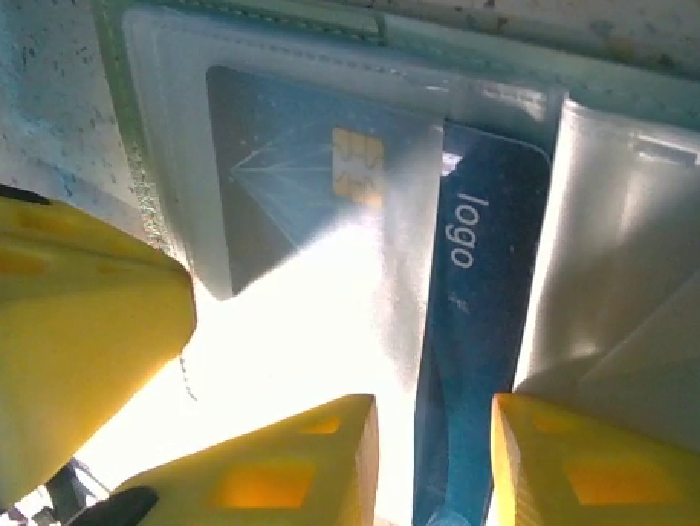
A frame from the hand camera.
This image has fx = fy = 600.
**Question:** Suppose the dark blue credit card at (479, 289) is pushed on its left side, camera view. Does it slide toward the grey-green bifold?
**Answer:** no

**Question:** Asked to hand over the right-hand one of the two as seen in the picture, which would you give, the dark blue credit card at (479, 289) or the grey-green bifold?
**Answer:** the dark blue credit card

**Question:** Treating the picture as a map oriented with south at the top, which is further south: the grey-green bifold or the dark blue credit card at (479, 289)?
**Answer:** the grey-green bifold

